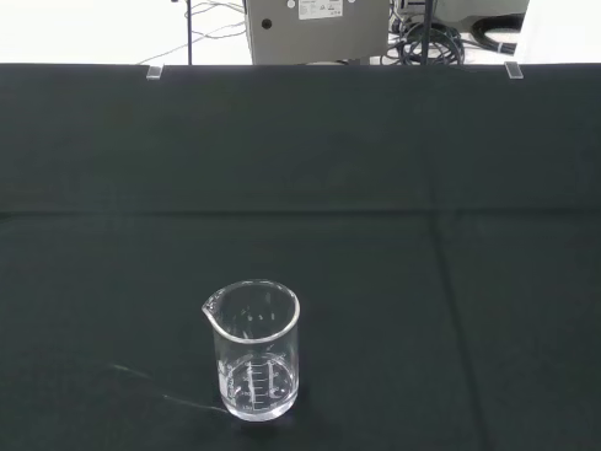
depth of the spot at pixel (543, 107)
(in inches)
Its depth is about 38.2 inches.
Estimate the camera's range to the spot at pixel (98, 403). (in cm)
The camera is 61.6 centimeters from the spot at pixel (98, 403).
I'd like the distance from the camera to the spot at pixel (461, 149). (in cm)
Estimated at 89.8 centimeters.
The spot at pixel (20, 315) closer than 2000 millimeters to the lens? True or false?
True.
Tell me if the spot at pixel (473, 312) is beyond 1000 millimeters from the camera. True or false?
False.
